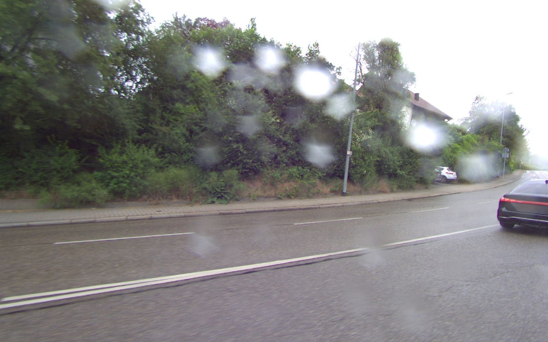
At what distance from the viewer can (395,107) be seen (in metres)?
22.5

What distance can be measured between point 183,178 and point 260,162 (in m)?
4.08

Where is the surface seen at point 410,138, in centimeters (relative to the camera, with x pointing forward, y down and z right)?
(2221, -219, 951)

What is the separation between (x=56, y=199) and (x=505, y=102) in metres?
48.7

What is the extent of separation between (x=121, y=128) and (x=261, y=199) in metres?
6.34

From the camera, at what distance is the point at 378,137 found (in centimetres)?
2057

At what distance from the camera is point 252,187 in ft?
49.1

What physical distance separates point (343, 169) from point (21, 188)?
563 inches

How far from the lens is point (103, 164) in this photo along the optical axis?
11819 mm

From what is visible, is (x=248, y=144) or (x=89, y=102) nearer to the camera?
(x=89, y=102)

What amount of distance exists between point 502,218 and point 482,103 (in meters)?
42.0

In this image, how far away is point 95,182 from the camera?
11464 mm

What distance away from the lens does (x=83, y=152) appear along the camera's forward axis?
1270cm

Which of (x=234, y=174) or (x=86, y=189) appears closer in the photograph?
(x=86, y=189)

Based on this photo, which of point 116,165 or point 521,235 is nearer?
point 521,235

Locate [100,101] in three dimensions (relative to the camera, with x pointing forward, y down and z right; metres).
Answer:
(11.76, -2.51, -6.49)

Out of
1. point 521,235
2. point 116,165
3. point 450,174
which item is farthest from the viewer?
point 450,174

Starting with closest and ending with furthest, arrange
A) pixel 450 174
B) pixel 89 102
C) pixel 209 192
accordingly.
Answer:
pixel 89 102
pixel 209 192
pixel 450 174

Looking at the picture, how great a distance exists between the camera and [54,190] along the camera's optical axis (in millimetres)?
11203

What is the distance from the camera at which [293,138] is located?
17885 mm

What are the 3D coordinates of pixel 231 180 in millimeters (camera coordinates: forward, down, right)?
(14035, 424, -1877)

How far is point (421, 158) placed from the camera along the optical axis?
23.1 metres

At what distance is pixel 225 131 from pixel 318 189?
235 inches
